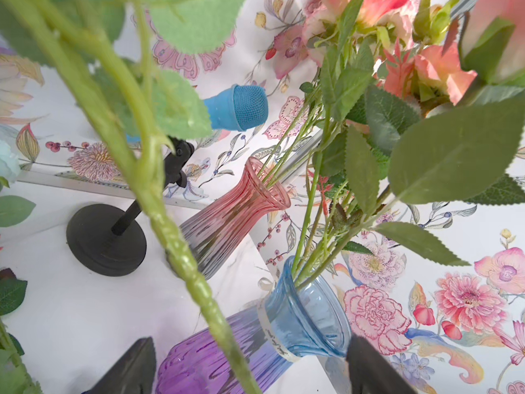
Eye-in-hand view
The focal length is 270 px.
Find x, y, z, in centimeters, such that the pink vase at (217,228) is at the fingertip point plus (x, y, z) along the camera axes x forward, y left, z up.
Answer:
34.1, 5.7, 0.7
Tell me where the blue microphone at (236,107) is, measured from the fingertips: x, y, z in centimeters, camera axes x forward, y left, z up.
Answer:
19.6, 1.8, 14.3
